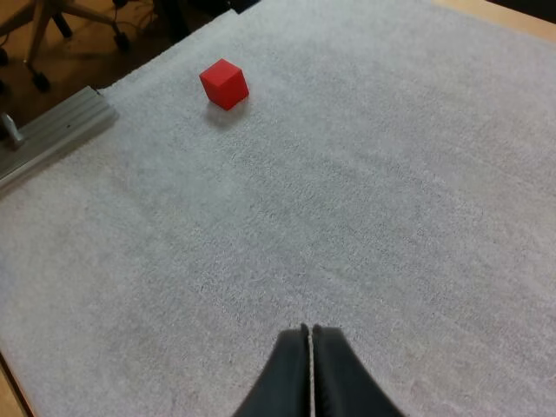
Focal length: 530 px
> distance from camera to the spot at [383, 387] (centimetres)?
It's roughly 41.8 centimetres from the lens.
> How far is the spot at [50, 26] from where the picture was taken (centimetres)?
251.9 centimetres, roughly.
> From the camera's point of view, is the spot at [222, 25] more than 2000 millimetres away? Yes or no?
No.
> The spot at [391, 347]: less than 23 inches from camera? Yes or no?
Yes.
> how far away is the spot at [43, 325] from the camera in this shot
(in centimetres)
Estimated at 51.8 centimetres.
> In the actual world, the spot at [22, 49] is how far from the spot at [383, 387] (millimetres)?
Looks like 2526 millimetres.
